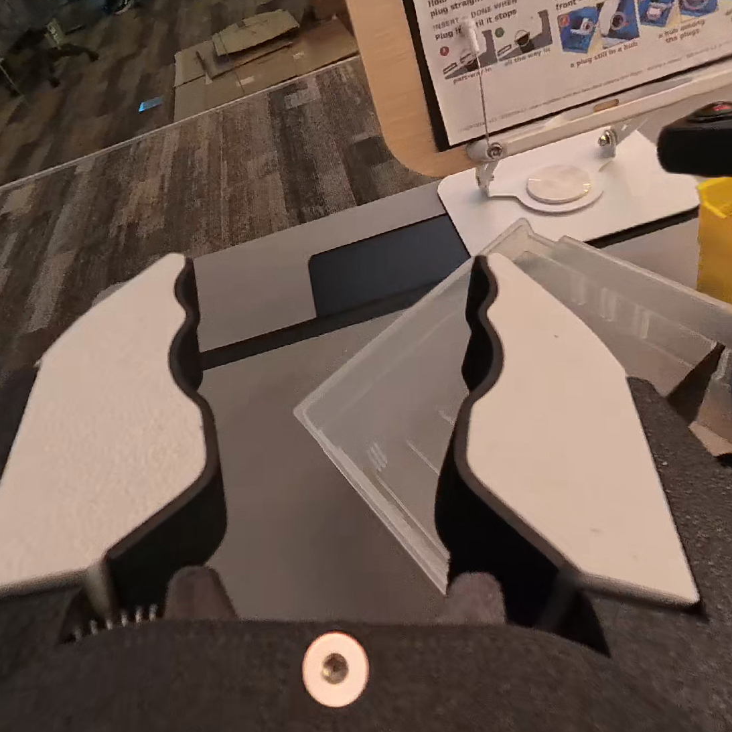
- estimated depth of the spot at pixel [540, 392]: 9 cm.
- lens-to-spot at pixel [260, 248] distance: 62 cm.
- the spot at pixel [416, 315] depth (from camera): 39 cm.
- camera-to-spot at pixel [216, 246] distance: 188 cm.
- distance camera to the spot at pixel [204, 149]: 236 cm.
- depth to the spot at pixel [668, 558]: 7 cm.
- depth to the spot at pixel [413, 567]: 38 cm.
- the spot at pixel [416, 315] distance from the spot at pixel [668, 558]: 33 cm.
